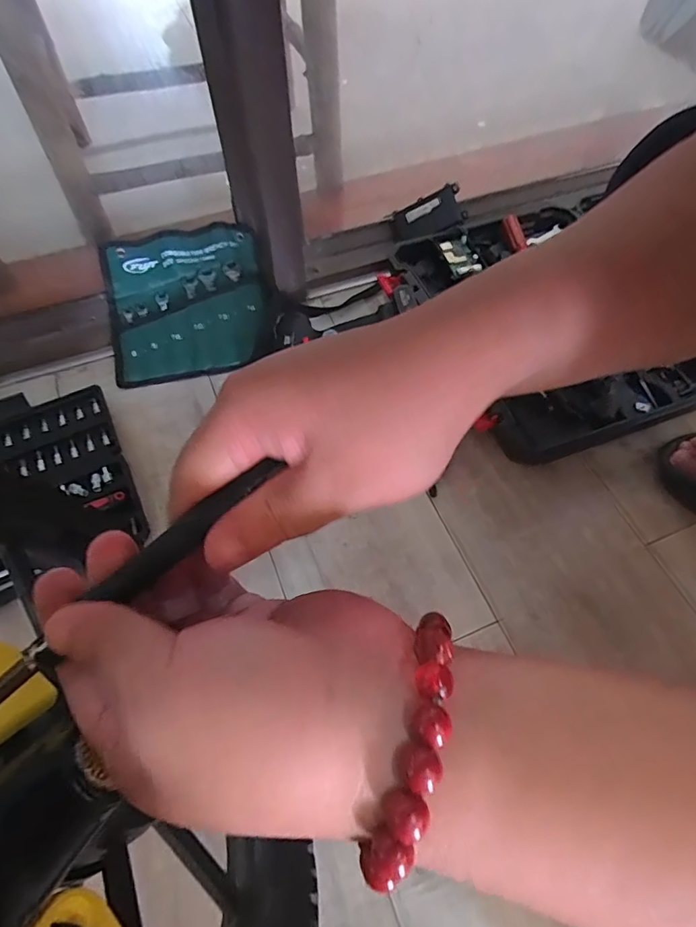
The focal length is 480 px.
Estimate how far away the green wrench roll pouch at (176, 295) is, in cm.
66.9
